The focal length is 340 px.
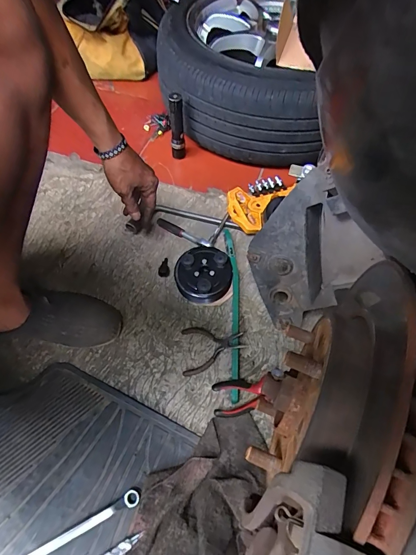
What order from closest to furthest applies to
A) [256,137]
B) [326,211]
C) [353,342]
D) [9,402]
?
[353,342], [326,211], [9,402], [256,137]

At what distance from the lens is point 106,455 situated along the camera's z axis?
21.87 inches

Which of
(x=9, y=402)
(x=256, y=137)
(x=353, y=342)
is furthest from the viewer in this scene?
(x=256, y=137)

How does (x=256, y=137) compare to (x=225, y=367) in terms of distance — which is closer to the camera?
(x=225, y=367)

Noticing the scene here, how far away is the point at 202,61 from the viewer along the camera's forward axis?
0.753 m

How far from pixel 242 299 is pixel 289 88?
17.10 inches

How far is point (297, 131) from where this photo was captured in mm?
740

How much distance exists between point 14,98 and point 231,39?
689 millimetres

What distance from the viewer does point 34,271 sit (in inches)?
27.80

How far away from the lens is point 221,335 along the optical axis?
65.0 centimetres

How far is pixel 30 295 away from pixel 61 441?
0.251 metres

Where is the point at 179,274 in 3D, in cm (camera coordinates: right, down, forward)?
(-5.6, -0.7, 68.1)

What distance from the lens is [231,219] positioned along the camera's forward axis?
75.1 cm

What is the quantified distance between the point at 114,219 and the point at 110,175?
0.734 feet

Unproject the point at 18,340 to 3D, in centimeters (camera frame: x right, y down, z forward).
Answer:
(-35.0, 11.6, 63.5)

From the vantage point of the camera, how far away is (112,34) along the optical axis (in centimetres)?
102.0

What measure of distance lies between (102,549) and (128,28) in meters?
1.261

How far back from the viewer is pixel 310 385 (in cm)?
25.7

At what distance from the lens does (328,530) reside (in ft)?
0.526

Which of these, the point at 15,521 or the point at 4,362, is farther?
the point at 4,362

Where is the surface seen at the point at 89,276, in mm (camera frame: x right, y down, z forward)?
(-245, -1, 710)

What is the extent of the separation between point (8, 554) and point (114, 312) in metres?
0.383

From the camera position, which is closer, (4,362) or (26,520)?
(26,520)
